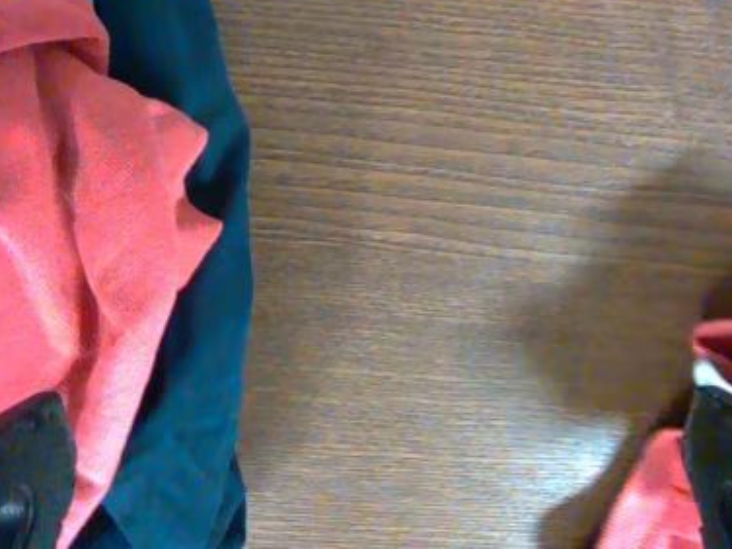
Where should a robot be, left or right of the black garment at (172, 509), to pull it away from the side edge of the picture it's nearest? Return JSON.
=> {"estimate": "right"}
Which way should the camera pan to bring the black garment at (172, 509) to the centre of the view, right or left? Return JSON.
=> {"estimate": "left"}
